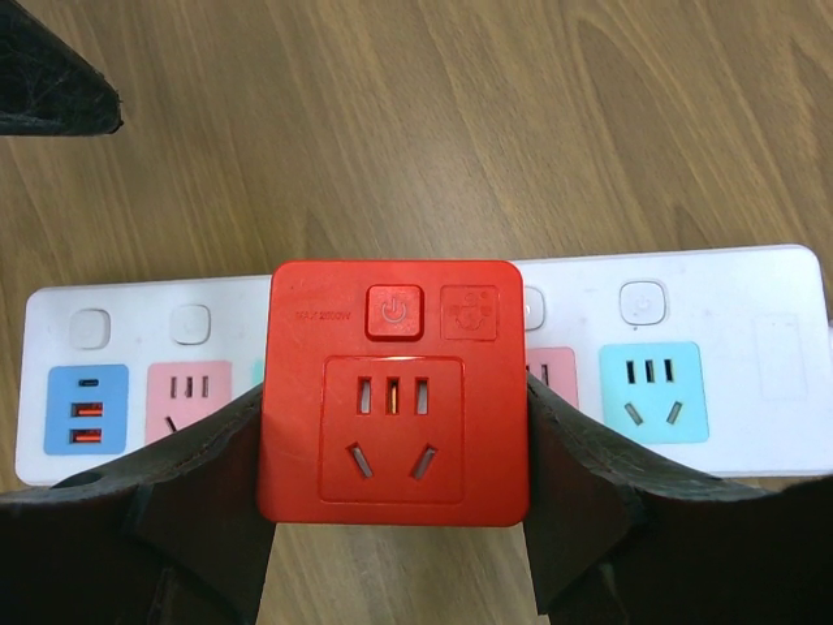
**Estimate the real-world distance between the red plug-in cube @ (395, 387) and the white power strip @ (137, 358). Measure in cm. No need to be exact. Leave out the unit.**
13

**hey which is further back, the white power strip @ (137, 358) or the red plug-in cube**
white power strip

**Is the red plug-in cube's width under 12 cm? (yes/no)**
Yes

